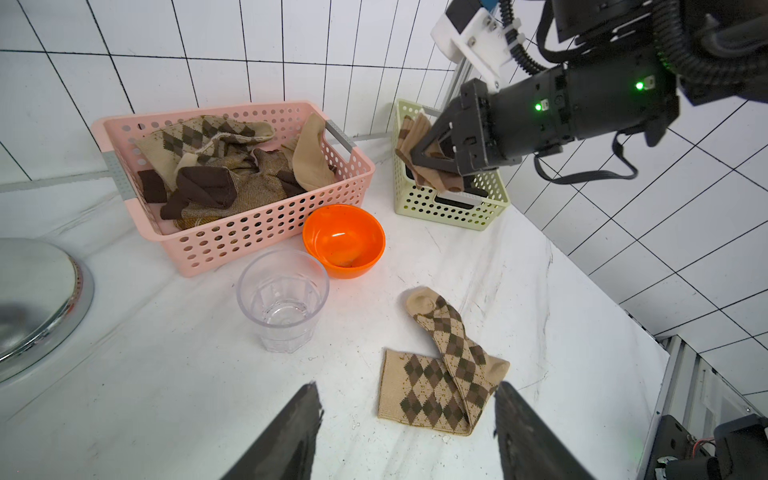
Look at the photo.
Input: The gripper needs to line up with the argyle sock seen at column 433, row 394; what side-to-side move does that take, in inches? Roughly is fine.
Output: Right: 2 in
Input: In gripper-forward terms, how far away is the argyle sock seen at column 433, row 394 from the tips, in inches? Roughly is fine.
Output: Around 6 in
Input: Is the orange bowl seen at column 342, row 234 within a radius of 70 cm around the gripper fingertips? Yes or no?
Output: Yes
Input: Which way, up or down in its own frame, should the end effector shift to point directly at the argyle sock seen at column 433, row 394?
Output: Down
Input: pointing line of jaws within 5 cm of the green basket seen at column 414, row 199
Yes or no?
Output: No
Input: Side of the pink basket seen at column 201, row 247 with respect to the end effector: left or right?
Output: Left
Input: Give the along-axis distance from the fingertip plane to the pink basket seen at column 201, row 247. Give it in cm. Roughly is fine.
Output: Around 21 cm
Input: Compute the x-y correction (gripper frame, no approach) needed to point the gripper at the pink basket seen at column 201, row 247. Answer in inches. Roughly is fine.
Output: Left: 9 in, down: 2 in
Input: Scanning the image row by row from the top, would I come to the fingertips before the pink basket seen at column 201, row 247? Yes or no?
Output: No
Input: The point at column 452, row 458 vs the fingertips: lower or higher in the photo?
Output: Lower
